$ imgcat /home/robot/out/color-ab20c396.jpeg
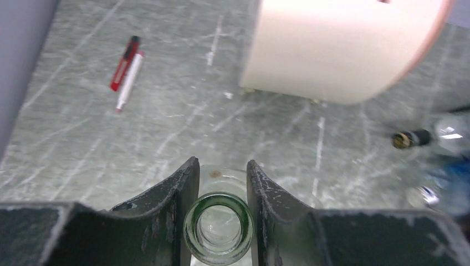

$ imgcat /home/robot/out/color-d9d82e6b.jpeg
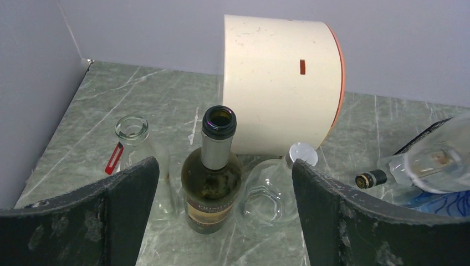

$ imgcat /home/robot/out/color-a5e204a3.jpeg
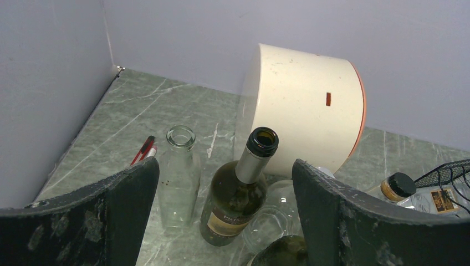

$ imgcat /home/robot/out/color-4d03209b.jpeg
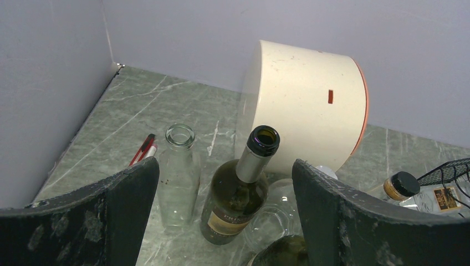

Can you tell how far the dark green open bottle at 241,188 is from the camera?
~276 mm
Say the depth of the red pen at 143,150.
~499 mm
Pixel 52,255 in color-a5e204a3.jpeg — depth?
~63 mm
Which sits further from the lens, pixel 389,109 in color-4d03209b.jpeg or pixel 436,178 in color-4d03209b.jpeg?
Pixel 389,109 in color-4d03209b.jpeg
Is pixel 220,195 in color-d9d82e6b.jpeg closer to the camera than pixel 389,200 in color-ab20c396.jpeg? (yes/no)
Yes
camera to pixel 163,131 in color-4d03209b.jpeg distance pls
~544 mm
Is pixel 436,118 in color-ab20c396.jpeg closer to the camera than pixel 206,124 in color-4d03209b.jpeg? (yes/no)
Yes
